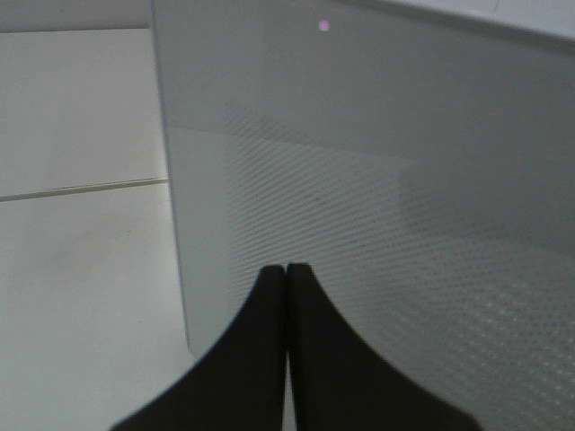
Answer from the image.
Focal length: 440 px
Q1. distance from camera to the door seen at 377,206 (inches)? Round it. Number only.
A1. 5

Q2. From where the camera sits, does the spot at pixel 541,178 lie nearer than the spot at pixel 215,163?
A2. yes

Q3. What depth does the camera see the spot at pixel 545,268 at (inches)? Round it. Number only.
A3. 4

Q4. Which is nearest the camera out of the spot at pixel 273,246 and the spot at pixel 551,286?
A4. spot at pixel 551,286

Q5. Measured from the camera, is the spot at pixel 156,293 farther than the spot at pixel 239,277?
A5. yes

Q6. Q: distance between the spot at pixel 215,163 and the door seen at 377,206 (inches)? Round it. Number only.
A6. 3

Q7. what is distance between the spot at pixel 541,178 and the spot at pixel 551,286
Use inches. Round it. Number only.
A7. 1

